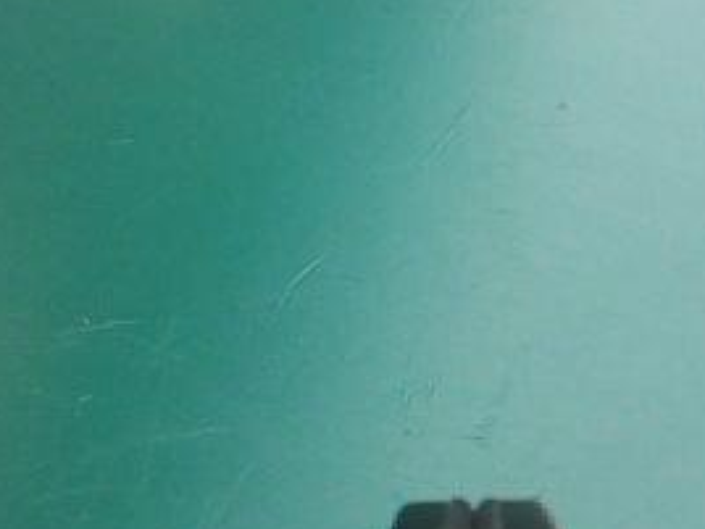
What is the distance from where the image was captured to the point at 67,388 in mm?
375

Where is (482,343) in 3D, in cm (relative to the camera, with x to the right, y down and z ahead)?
(3.9, 2.3, 38.4)

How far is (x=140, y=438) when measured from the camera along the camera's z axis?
0.364 meters

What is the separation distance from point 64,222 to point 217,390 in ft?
0.273

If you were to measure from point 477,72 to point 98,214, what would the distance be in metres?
0.142

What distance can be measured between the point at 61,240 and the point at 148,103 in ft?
0.216

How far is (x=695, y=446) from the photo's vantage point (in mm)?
360

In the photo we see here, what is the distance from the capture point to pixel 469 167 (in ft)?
1.415

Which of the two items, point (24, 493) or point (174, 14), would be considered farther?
point (174, 14)

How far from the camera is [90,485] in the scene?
354 mm

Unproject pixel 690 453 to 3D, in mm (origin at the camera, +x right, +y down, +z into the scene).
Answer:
(94, 53, 358)

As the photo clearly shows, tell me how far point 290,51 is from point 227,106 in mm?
36

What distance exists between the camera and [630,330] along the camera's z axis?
1.267 ft

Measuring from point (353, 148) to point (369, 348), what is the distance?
84mm

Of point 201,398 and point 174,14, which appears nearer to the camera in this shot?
point 201,398

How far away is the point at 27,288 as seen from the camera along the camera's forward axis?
399 mm

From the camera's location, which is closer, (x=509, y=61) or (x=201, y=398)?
(x=201, y=398)

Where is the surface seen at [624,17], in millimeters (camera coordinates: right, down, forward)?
(102, -93, 482)

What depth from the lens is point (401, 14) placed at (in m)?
0.483

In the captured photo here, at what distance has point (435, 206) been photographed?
1.378 ft

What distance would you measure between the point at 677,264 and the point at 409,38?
0.449 ft
